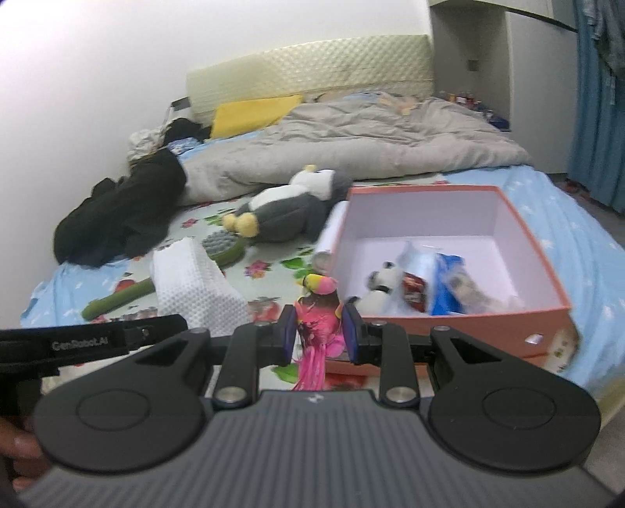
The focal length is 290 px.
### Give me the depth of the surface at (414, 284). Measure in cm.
Around 39.8cm

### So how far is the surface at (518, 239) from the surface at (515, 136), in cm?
Around 176.0cm

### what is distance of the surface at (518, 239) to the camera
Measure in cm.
Around 40.0cm

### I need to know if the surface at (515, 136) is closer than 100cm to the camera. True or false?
False

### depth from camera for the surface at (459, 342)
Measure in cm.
Around 8.6cm

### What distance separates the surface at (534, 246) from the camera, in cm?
Around 33.5cm

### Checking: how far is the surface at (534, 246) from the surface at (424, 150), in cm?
Around 58.9cm

